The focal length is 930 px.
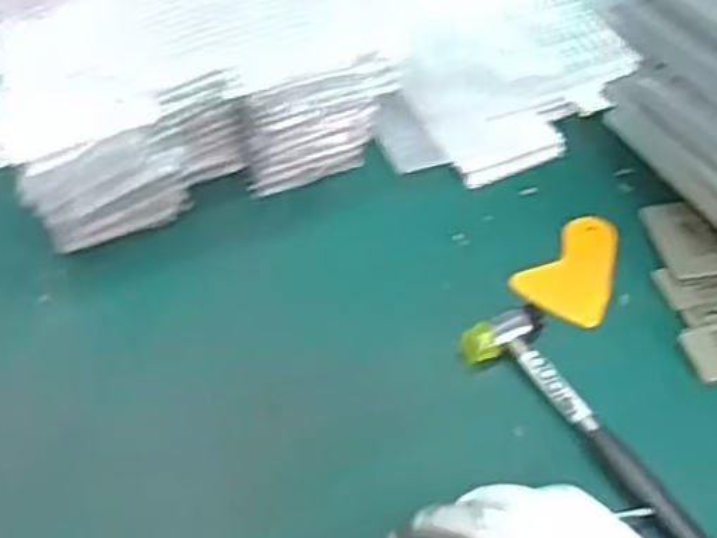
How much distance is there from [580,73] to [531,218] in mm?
159

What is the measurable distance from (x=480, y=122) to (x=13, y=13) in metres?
0.388

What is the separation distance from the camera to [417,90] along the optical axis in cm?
83.0

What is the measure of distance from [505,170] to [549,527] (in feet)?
1.229

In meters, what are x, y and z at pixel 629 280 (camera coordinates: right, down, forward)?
(0.203, 0.008, 0.691)

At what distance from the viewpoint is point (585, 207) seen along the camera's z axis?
74.7 centimetres

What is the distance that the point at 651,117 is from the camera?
690mm

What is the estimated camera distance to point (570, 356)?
66.9 cm

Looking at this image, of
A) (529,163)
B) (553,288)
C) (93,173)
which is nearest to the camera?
(93,173)

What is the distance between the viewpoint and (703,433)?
2.100 ft

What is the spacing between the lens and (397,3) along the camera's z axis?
888 mm

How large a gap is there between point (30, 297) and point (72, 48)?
0.609 ft

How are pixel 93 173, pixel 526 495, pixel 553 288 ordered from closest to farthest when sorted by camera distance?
pixel 526 495
pixel 93 173
pixel 553 288

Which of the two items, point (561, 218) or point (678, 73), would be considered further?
point (561, 218)

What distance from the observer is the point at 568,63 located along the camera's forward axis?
32.97 inches

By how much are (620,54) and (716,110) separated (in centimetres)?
21.6

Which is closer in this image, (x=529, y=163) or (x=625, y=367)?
(x=625, y=367)

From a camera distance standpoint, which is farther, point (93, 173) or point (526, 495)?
point (93, 173)

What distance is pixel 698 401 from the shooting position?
64.2 centimetres

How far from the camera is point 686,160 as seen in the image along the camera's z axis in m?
0.670

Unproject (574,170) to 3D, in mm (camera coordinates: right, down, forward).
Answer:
(179, -81, 770)

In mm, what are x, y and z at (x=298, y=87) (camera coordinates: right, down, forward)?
(-39, -120, 630)

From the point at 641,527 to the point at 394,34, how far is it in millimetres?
500
